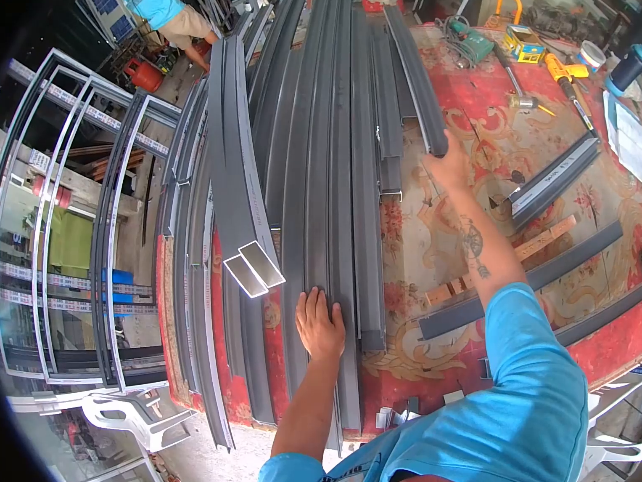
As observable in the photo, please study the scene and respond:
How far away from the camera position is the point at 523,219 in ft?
1.439

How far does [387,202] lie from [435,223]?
114mm

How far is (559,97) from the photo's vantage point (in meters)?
0.433

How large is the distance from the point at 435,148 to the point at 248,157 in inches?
16.18

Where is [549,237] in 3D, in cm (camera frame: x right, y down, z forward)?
(47.0, -0.4, 38.7)

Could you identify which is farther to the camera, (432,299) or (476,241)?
(432,299)

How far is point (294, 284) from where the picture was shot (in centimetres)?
53.8

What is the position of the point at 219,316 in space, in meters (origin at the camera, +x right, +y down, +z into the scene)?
(-0.272, 0.193, 0.625)

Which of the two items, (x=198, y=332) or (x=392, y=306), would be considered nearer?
(x=392, y=306)

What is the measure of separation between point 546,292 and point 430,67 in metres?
0.677

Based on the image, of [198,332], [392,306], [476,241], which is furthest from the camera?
[198,332]

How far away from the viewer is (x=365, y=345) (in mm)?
511

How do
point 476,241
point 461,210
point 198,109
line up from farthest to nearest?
point 198,109 → point 461,210 → point 476,241

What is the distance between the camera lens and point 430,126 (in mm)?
503

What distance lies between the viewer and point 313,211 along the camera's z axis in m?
0.573

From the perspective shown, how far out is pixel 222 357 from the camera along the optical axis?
59.3 centimetres

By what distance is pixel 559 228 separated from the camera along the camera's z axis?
383 mm

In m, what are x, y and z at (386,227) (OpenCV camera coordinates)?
(0.139, -0.030, 0.540)

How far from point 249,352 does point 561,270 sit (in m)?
0.740

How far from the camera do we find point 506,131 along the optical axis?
48.5cm

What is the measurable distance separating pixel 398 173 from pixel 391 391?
47.5 centimetres

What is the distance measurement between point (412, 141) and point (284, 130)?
0.323m

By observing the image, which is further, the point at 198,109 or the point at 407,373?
the point at 198,109
